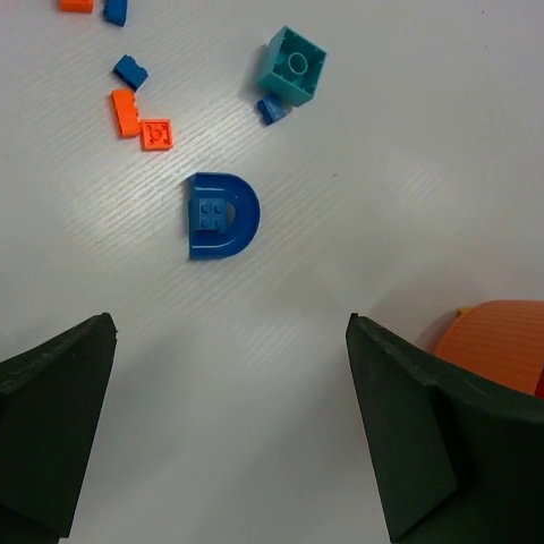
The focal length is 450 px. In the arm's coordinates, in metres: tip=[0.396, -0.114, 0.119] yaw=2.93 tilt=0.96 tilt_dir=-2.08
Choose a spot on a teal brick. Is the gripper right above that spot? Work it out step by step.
Teal brick: pixel (294, 62)
Spot straight below the gripper: (160, 311)
Gap right in the picture ≈ 0.076 m
Gap up in the picture ≈ 0.149 m
Picture right, in the arm's axes = (cos(yaw), sin(yaw)) = (cos(2.93), sin(2.93)) = (-0.978, 0.210)
Picture up, in the arm's axes = (-sin(yaw), cos(yaw)) = (-0.210, -0.978)
Move = gap right × picture right + gap up × picture up = 0.076 × (-0.978, 0.210) + 0.149 × (-0.210, -0.978) = (-0.106, -0.130) m
Goal = tip + move = (0.396, -0.114) + (-0.106, -0.130) = (0.290, -0.244) m
Length of the move = √((-0.106)² + (-0.130)²) = 0.168 m
Lined up (within 0.02 m)? 0.168 ≥ 0.02, so no
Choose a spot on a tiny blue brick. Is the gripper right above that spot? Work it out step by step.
Tiny blue brick: pixel (129, 73)
Spot straight below the gripper: (160, 311)
Gap right in the picture ≈ -0.019 m
Gap up in the picture ≈ 0.129 m
Picture right, in the arm's axes = (cos(yaw), sin(yaw)) = (cos(2.93), sin(2.93)) = (-0.978, 0.210)
Picture up, in the arm's axes = (-sin(yaw), cos(yaw)) = (-0.210, -0.978)
Move = gap right × picture right + gap up × picture up = -0.019 × (-0.978, 0.210) + 0.129 × (-0.210, -0.978) = (-0.009, -0.130) m
Goal = tip + move = (0.396, -0.114) + (-0.009, -0.130) = (0.387, -0.244) m
Length of the move = √((-0.009)² + (-0.130)²) = 0.130 m
Lined up (within 0.02 m)? 0.130 ≥ 0.02, so no
